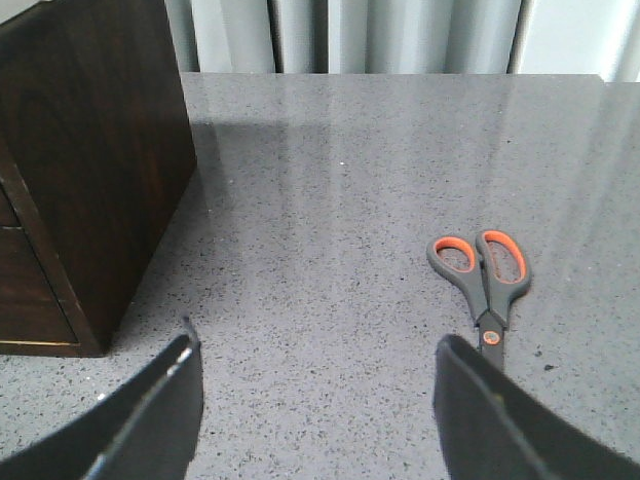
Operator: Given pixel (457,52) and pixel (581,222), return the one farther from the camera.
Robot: pixel (457,52)
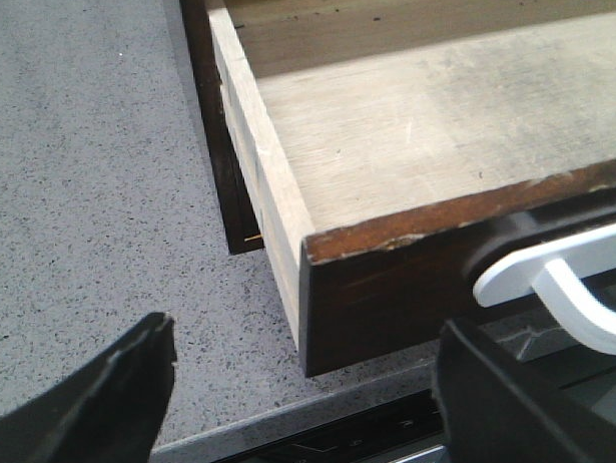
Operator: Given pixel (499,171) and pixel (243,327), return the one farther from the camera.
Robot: pixel (243,327)
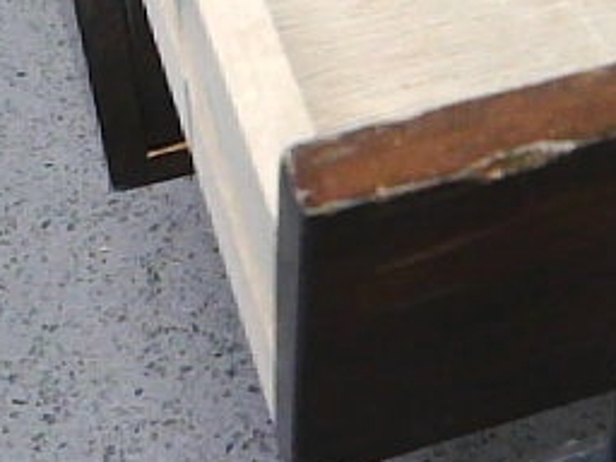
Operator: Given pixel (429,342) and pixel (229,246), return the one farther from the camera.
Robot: pixel (229,246)
